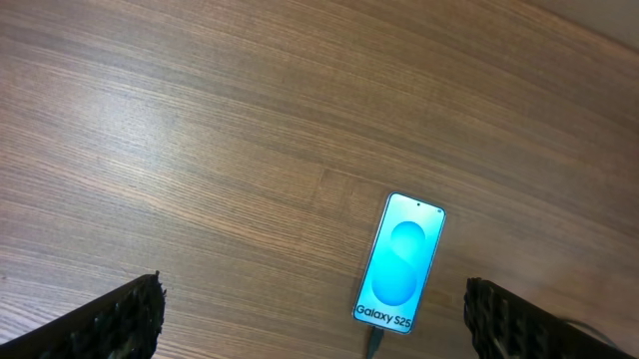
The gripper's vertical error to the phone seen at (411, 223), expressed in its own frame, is 0.131 meters down.
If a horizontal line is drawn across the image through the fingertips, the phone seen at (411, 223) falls above it.
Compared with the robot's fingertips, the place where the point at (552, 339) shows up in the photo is lower.
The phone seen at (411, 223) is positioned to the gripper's right.
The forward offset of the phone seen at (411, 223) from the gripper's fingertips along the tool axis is 0.234 meters.
